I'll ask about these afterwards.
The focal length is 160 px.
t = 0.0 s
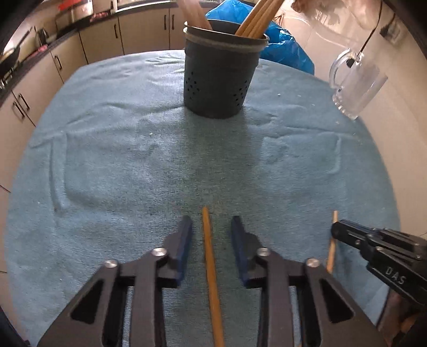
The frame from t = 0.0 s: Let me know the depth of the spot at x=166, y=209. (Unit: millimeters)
129 mm

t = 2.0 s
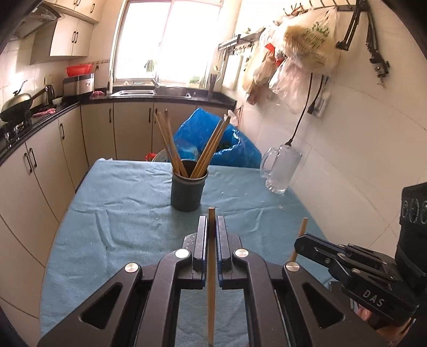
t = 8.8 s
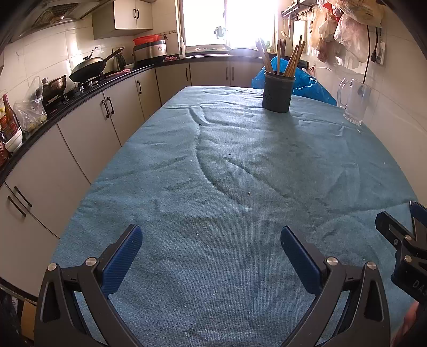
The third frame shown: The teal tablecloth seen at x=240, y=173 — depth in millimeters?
217 mm

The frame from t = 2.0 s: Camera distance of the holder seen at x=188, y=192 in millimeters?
349 mm

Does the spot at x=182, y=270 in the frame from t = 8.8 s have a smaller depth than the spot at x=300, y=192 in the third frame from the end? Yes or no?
yes

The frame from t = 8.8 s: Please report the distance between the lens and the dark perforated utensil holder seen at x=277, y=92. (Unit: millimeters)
333 mm

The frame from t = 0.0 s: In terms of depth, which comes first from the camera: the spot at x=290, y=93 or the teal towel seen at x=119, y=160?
the teal towel seen at x=119, y=160

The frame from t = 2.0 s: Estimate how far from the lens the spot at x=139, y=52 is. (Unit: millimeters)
1329 mm

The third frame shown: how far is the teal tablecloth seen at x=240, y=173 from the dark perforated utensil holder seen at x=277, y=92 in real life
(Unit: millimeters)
261 mm

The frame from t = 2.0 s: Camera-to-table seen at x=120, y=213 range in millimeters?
329 mm

